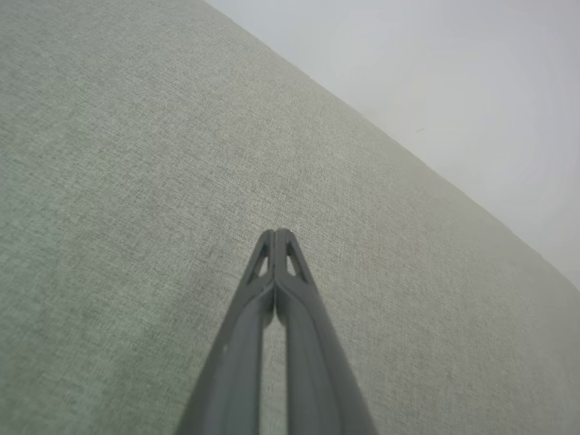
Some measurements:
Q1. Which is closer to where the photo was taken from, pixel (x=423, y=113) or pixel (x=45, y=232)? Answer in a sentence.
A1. Comparing pixel (x=423, y=113) and pixel (x=45, y=232), the smaller distance from the camera belongs to pixel (x=45, y=232).

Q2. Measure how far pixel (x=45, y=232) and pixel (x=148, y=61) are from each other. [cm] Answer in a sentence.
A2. Pixel (x=148, y=61) lies at a distance from pixel (x=45, y=232) of about 14.9 cm.

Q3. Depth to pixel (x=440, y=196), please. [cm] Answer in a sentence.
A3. Pixel (x=440, y=196) has a depth from the camera of 36.7 cm.

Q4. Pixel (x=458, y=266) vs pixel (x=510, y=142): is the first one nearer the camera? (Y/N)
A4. Y.

